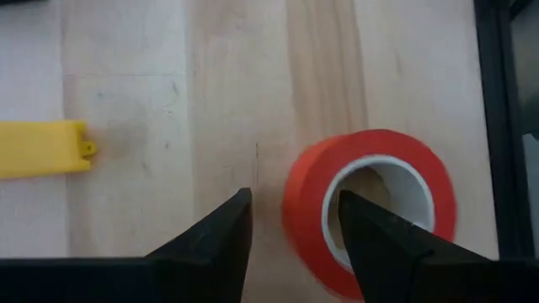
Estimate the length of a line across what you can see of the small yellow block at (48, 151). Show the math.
Real size ≈ 1.9 cm
Edges: (47, 122), (49, 175)
Size in the image = √((49 − 47)² + (175 − 122)²) = 53 px
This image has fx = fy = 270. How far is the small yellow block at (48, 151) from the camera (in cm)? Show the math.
Depth = focal length × real size / size in the image = 270 × 1.9 / 53 = 9.7 cm
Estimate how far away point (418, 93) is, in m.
0.135
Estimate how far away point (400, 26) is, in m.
0.135
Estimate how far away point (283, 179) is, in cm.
12.0
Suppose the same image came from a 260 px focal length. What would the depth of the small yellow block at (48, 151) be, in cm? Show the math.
Depth = focal length × real size / size in the image = 260 × 1.9 / 53 = 9.3 cm
